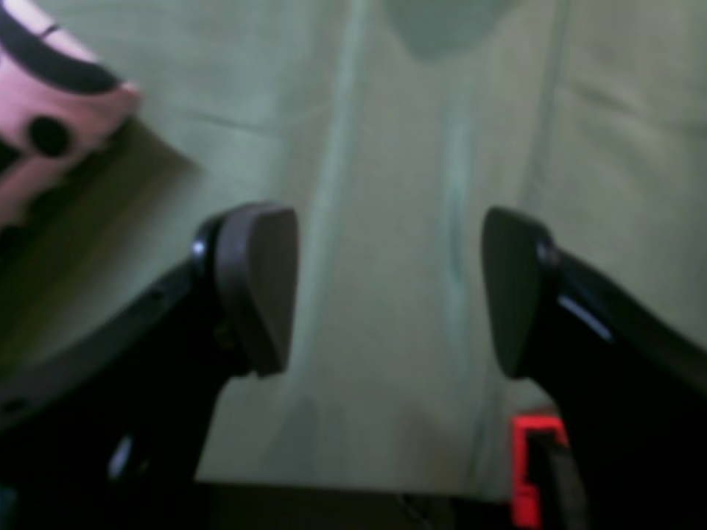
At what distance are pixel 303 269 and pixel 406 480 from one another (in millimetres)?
118

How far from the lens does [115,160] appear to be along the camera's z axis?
20.6 centimetres

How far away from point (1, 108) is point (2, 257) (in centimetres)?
6.6

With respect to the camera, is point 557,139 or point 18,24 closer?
point 18,24

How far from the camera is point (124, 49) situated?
8.41 inches

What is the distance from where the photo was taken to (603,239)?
0.765ft

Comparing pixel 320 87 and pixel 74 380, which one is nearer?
pixel 74 380

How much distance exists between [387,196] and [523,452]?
0.507 feet

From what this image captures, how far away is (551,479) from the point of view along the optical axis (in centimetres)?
18.8

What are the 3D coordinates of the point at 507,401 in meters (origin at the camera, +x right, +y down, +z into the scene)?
(0.083, 0.074, 0.212)

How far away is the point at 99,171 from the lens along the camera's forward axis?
0.669 feet

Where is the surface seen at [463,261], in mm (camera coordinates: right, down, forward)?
(62, -2, 220)

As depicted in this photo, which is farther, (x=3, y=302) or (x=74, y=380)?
(x=3, y=302)

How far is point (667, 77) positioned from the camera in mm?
254

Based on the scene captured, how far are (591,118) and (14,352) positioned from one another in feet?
1.082

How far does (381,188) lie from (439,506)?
0.552 feet

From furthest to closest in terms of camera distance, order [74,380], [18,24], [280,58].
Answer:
[280,58], [18,24], [74,380]

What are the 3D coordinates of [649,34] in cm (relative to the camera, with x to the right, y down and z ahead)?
(20.2, -15.7, 25.6)

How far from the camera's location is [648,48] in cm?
25.5

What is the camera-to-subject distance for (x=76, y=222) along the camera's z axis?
0.199 metres

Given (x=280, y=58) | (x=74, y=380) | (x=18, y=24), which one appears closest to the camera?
(x=74, y=380)

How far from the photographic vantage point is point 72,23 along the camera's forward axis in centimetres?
21.3

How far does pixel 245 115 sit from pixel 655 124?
257 millimetres
